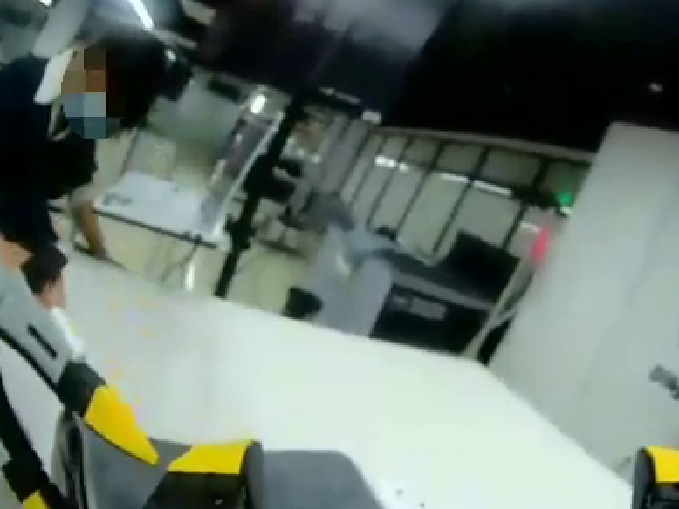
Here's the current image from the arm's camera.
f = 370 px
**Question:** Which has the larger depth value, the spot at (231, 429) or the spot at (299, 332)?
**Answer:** The spot at (299, 332)

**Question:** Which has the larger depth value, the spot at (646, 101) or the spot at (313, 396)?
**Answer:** The spot at (646, 101)

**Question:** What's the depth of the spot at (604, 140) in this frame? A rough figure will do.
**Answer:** 228 centimetres

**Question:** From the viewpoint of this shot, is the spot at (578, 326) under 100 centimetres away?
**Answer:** No

